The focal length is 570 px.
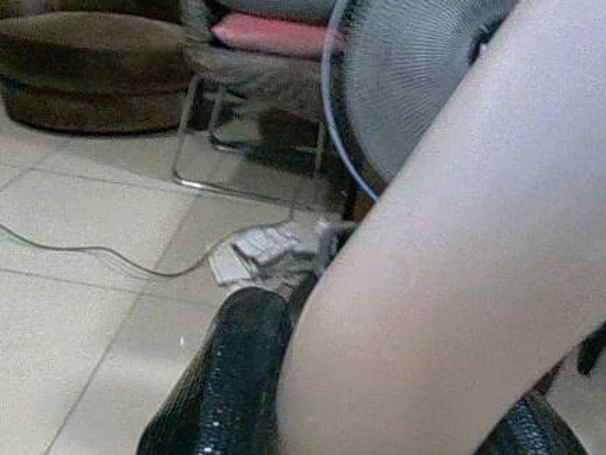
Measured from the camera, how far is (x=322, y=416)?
5.8 centimetres

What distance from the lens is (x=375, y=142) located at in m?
0.729

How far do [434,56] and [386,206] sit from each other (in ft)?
2.253

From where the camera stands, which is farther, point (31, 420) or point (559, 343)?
point (31, 420)

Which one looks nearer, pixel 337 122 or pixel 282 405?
pixel 282 405

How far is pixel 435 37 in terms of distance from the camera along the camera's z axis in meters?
0.698

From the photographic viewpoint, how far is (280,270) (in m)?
1.215

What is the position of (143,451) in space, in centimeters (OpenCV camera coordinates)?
(-1.6, 2.3, 5.7)

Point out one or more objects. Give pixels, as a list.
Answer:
- thick white handle (470, 296)

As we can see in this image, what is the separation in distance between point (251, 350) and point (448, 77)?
0.684m

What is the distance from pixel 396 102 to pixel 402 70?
39 mm

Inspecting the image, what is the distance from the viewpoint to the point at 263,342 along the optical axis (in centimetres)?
6.8

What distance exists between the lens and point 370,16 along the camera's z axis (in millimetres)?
715

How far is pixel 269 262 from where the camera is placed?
1198 millimetres

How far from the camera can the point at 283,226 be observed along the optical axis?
1321 millimetres

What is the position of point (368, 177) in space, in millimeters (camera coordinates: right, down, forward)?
(85, -64, 744)

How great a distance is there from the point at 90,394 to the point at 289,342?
93.7 centimetres
